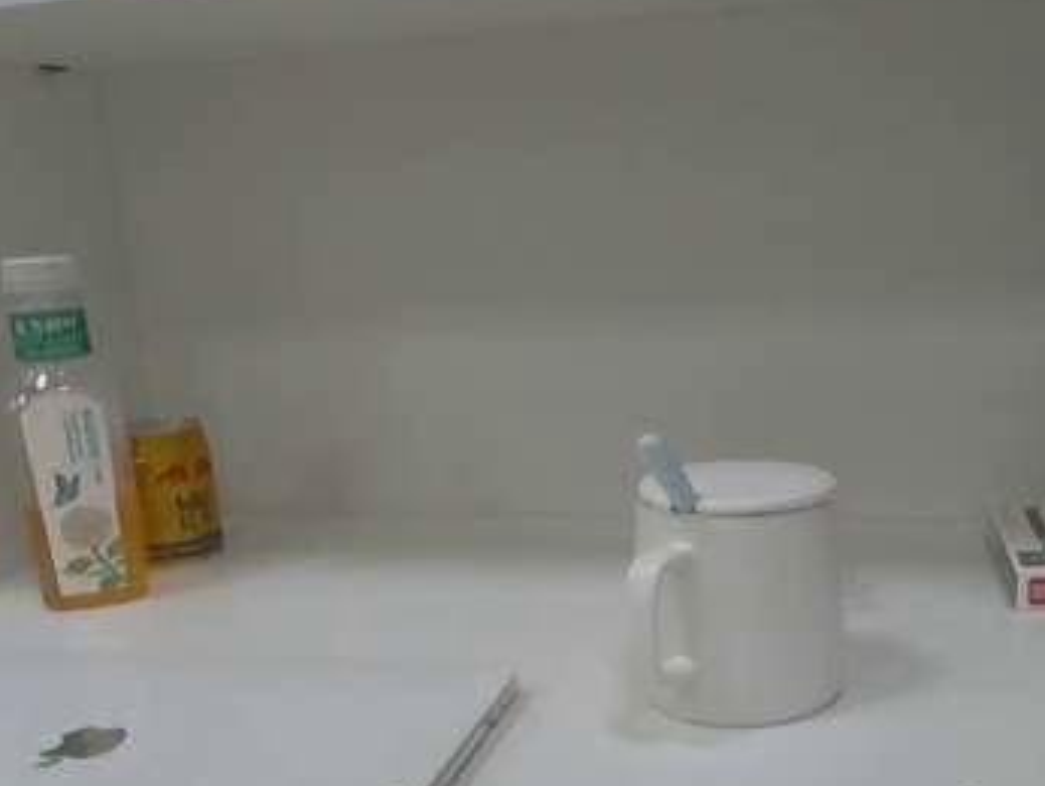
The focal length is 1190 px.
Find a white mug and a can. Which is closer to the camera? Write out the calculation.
White mug: at (735, 642), depth ≈ 48.2 cm
Can: at (173, 461), depth ≈ 76.3 cm
Compare the depths: 48.2 < 76.3
Closer to the camera: white mug
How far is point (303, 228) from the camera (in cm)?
84.5
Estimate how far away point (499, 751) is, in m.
0.484
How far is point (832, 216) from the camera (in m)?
0.750
